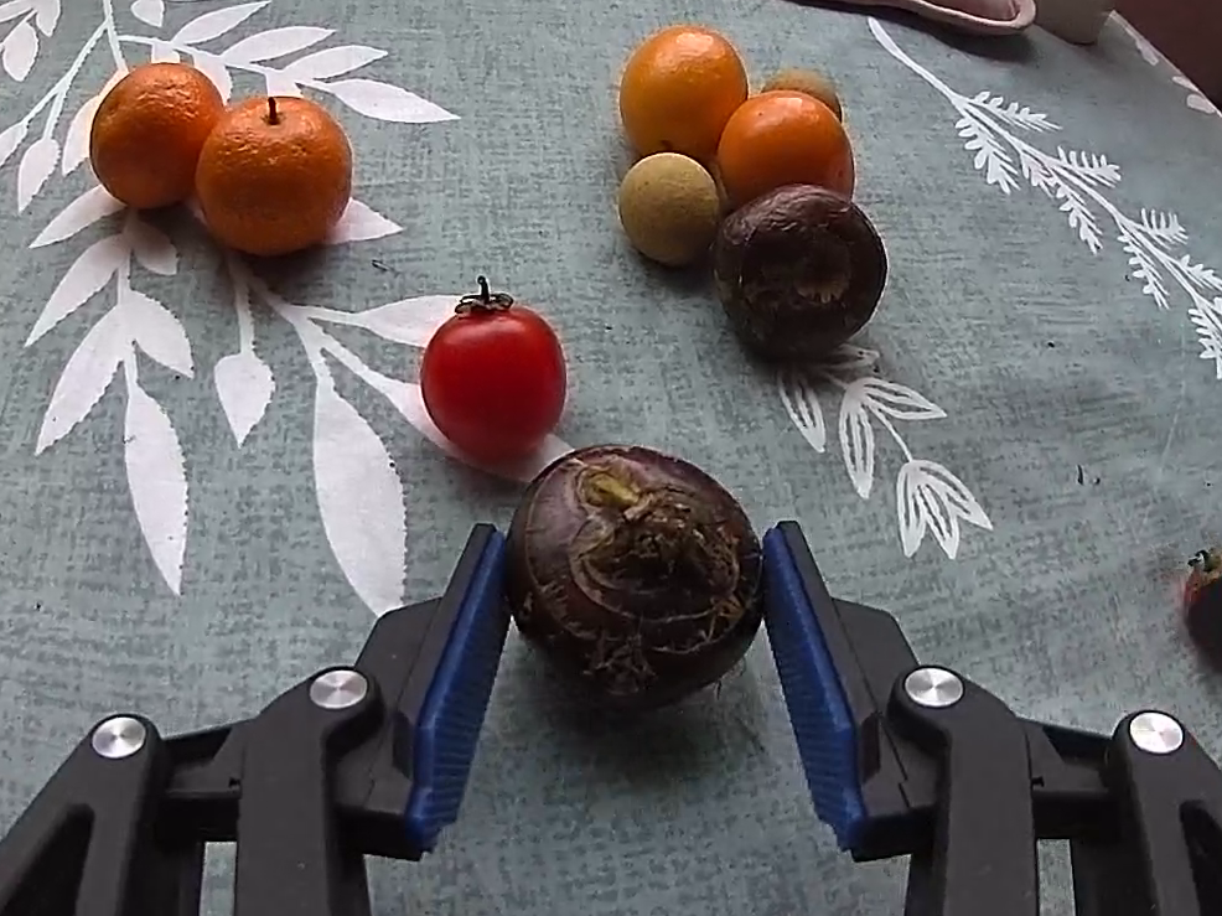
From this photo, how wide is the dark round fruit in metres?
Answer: It measures about 0.044 meters.
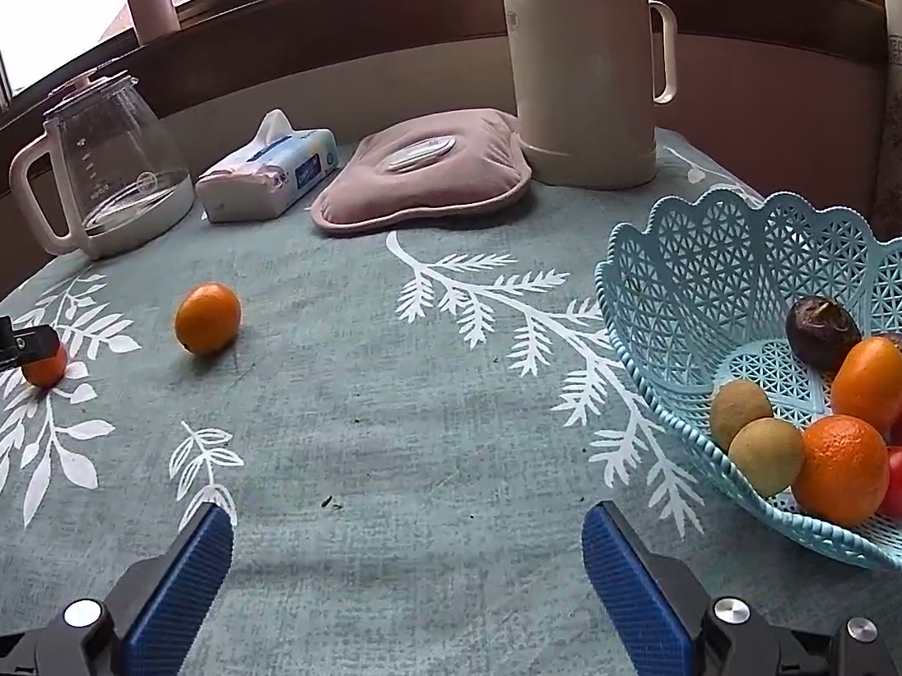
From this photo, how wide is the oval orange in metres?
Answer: It measures about 0.043 meters.
